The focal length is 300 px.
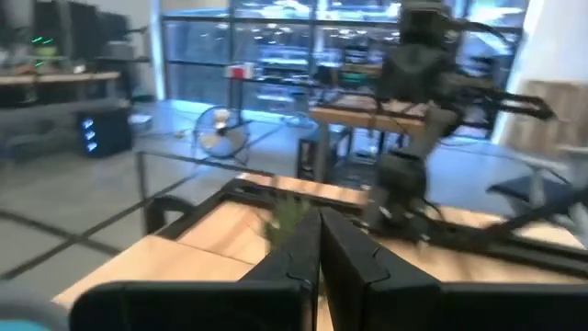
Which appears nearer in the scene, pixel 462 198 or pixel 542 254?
pixel 542 254

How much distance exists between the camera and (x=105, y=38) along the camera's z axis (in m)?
3.521

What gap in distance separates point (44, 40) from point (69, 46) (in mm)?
250

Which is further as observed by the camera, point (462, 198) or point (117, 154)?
point (117, 154)

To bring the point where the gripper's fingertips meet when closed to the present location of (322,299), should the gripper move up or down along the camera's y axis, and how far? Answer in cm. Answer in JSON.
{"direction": "down", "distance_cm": 15.6}

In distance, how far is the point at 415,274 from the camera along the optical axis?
60 mm

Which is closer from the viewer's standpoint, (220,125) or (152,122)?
(220,125)

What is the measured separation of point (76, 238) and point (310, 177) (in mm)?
1620

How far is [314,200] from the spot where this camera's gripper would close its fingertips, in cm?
55.1

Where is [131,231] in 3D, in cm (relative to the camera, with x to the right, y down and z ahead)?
(-107.4, 41.1, 193.6)

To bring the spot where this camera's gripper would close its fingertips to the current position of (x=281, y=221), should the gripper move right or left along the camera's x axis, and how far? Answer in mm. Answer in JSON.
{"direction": "left", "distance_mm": 29}

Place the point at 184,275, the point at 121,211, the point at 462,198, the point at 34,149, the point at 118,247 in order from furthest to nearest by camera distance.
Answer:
the point at 34,149, the point at 462,198, the point at 121,211, the point at 118,247, the point at 184,275

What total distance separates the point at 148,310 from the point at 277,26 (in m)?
4.741

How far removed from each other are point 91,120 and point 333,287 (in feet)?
11.688

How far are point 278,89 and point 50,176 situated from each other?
284.7cm

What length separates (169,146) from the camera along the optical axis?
3.540m

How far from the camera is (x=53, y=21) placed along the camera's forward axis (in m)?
3.204

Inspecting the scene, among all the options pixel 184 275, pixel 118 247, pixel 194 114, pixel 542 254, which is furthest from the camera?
pixel 194 114

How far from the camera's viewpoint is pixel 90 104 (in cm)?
312.7

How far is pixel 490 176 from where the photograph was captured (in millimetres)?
3123

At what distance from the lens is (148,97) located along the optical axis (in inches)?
190.87

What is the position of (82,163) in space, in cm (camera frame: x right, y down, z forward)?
(-211.0, -5.1, 291.0)

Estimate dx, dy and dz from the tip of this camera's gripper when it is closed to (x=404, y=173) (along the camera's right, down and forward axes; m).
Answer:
(0.180, -0.011, 0.409)

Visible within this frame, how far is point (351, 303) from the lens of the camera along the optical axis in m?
0.067

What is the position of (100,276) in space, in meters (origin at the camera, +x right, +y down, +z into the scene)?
(-0.240, 0.133, 0.362)

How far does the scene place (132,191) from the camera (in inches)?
96.87

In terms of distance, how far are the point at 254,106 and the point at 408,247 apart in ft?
13.744
